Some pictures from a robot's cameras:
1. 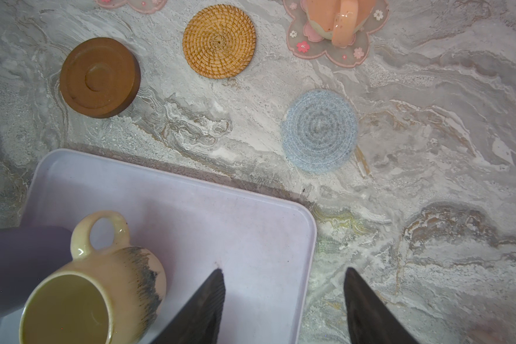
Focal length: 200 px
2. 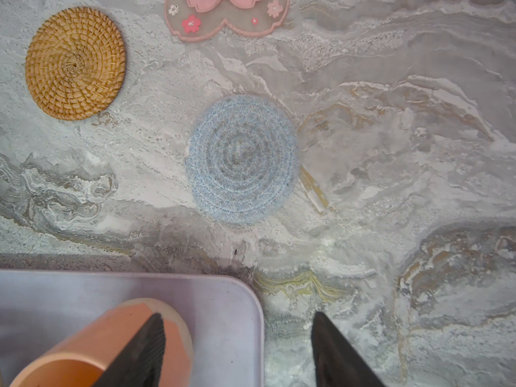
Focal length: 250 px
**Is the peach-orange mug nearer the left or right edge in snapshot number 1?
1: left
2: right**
2: right

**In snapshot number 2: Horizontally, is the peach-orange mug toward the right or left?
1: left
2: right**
1: left

